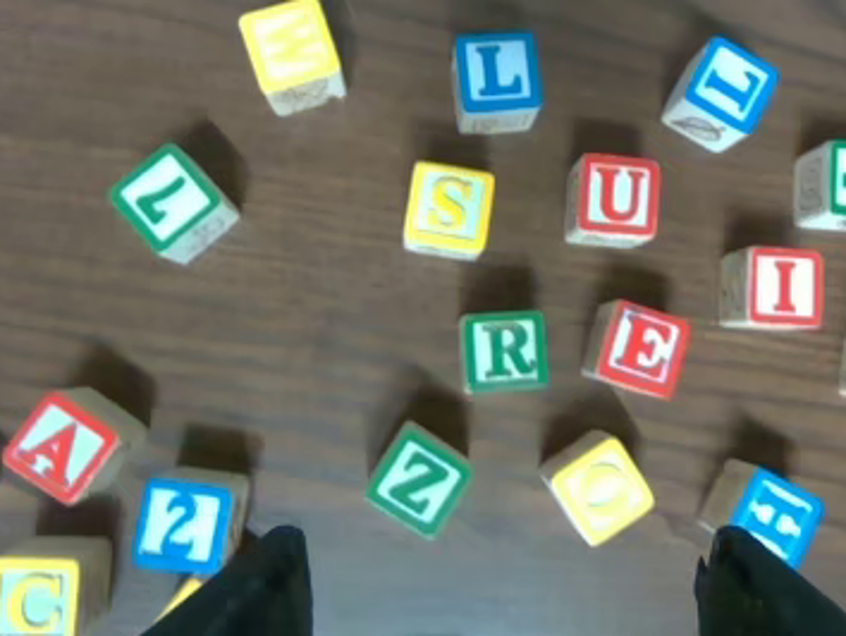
Input: Please work out how wide the yellow-faced cube @ (450, 209) is.
Output: 3.0 cm.
Input: What is the distance between the camera and the yellow-faced cube @ (450, 209)?
Output: 28.6 cm.
